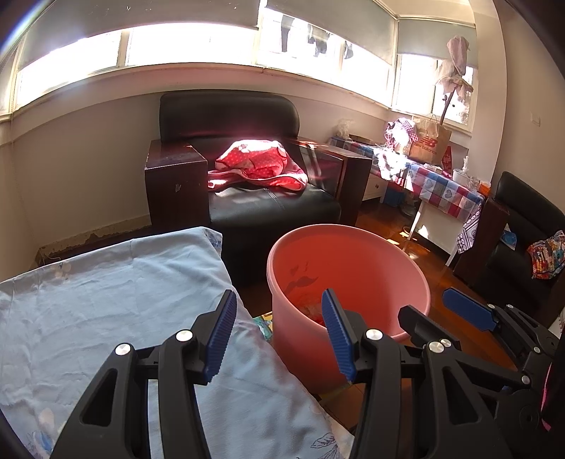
(1) Give me the direct distance from the bin at column 346, row 261 to the cloth-covered table at column 105, row 299. Measure in centimetres. Return JSON.
Solution: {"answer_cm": 39.2}
(2) Depth check: which is nearer the camera, the bin at column 346, row 261 or the cloth-covered table at column 105, row 299? Return JSON.
Solution: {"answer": "cloth-covered table"}
(3) What's the depth of the surface at column 362, row 368 in this frame, in centimetres? Return JSON.
Solution: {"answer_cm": 6.4}
(4) Now find how far the surface at column 198, row 400 is from the surface at column 290, row 165. Measure in centimetres. Return JSON.
Solution: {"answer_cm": 110.3}
(5) I'm wondering how far the surface at column 302, row 248 is from the surface at column 411, row 220. Measure in centimetres. Return JSON.
Solution: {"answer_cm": 179.0}
